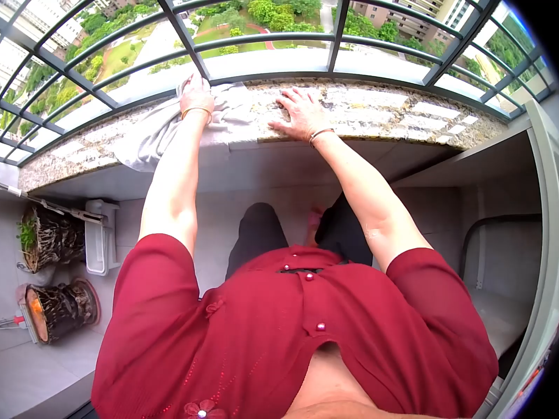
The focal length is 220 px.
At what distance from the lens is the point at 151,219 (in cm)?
24.4

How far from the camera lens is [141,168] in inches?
18.86

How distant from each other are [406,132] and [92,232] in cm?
151.7

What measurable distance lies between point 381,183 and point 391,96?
1.042ft

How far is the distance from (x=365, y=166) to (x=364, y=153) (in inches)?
17.38

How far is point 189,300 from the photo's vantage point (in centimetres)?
18.4

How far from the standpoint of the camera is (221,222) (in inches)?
41.69

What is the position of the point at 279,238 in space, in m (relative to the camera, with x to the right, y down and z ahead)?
(0.001, 0.090, 0.677)

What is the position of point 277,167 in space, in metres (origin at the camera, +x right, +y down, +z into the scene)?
(-0.009, -0.194, 0.976)

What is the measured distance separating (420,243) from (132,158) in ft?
2.083

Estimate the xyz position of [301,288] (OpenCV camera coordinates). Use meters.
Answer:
(0.027, 0.088, 0.231)

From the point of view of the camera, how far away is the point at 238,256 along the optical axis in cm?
62.4

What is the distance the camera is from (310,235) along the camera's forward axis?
97.8cm

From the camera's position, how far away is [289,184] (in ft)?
3.406

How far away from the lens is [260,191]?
103.7 centimetres

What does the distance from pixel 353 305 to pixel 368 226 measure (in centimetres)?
15.9

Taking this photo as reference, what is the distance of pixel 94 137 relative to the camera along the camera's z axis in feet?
1.505

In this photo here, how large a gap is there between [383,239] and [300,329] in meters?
0.184
